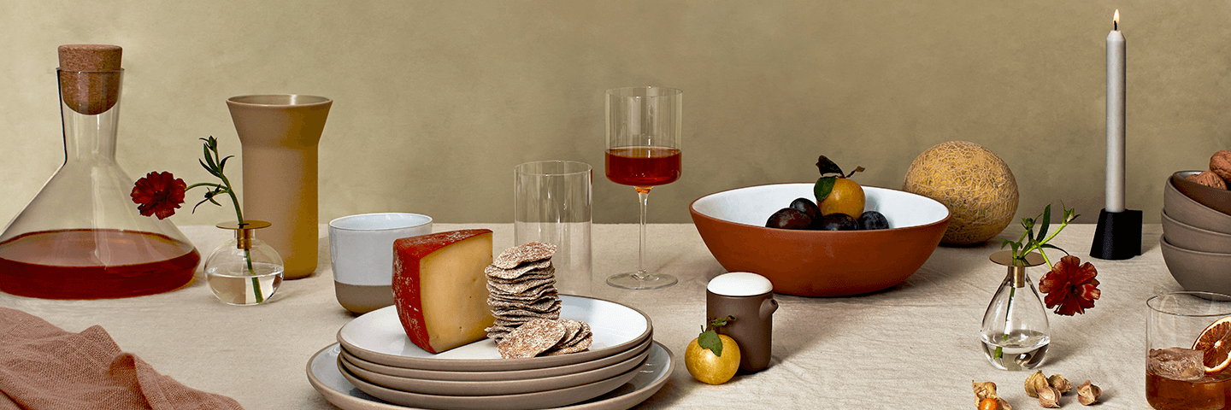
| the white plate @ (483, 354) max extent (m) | 0.254 |
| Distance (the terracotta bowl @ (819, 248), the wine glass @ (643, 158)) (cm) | 21.2 |
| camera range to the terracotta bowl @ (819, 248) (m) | 1.443 |
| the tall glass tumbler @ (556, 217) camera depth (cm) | 146.6 |
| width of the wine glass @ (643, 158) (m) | 0.073 |
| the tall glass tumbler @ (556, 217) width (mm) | 77 |
